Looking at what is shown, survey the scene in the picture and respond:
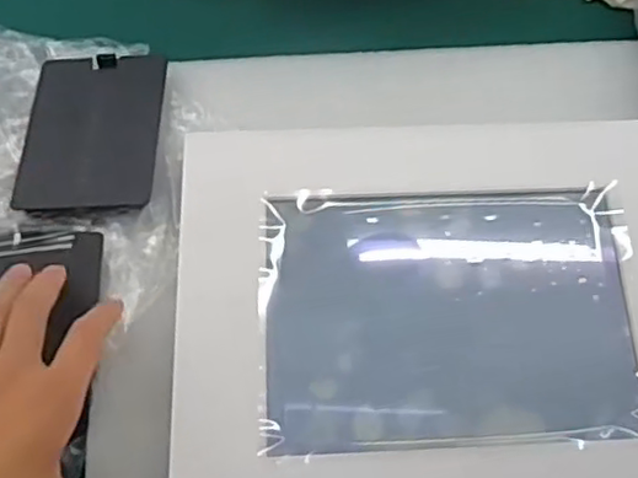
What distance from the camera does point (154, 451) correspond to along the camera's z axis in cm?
39.3

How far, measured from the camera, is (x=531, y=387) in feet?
1.336

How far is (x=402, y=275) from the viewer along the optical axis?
435 millimetres

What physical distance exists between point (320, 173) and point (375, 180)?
1.33 inches

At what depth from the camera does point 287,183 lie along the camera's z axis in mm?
468

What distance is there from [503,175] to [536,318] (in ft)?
0.325

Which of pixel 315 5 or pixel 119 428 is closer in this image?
pixel 119 428

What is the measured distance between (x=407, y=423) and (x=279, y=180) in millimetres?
166

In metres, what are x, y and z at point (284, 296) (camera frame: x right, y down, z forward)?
(-0.018, 0.033, 0.429)

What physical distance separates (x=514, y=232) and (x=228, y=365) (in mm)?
184

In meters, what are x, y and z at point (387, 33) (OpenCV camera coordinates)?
(0.055, -0.158, 0.609)

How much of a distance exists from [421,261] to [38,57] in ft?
0.965

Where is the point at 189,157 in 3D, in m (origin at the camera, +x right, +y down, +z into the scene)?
(-0.076, -0.048, 0.475)

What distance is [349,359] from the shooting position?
41.6 centimetres

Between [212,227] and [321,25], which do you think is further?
[321,25]

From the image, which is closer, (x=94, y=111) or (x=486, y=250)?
(x=486, y=250)

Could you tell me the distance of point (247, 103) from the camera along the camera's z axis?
2.021ft

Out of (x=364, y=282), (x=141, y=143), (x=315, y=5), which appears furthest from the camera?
(x=315, y=5)

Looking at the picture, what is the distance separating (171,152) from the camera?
50.2 centimetres

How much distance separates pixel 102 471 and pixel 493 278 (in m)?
0.239

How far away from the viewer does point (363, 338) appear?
1.380ft

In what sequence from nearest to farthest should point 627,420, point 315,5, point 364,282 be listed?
point 627,420
point 364,282
point 315,5

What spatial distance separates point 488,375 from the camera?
41.2cm
